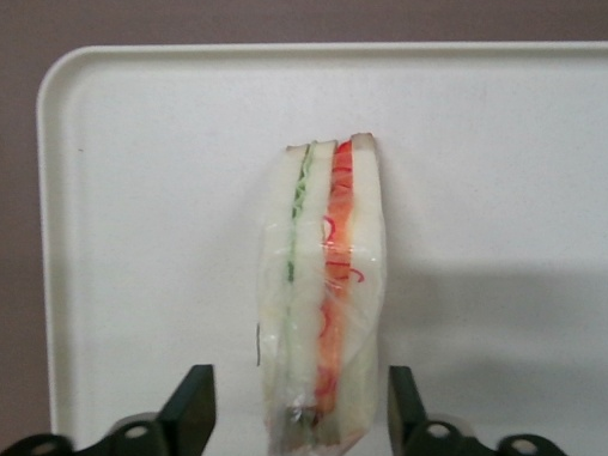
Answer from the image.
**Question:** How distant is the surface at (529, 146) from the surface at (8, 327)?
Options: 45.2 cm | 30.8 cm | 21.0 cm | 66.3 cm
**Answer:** 30.8 cm

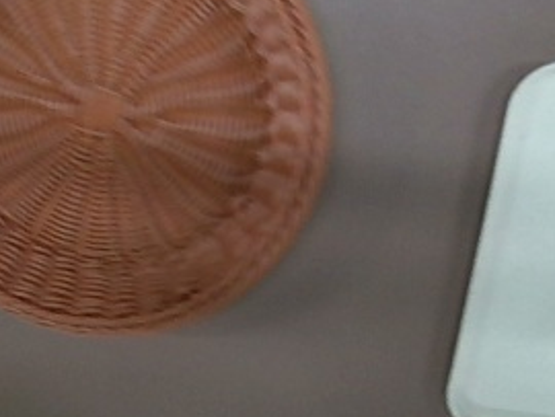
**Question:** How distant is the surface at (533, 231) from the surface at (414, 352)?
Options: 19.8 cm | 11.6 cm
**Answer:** 11.6 cm

